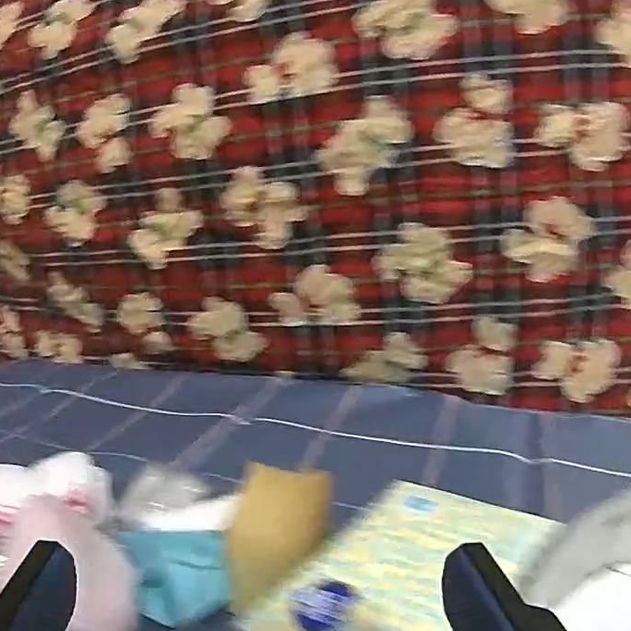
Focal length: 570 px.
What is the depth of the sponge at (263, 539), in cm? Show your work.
Actual size ≈ 4.4 cm
Edge pixels: (226, 535), (320, 546)
Size in pixels = √((320 - 226)² + (546 - 535)²) = 95 px
Depth = focal length · actual size / size in pixels = 570 · 4.4 / 95 = 26.4 cm
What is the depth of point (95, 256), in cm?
56.9
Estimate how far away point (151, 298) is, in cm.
57.1
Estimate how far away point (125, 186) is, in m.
0.519
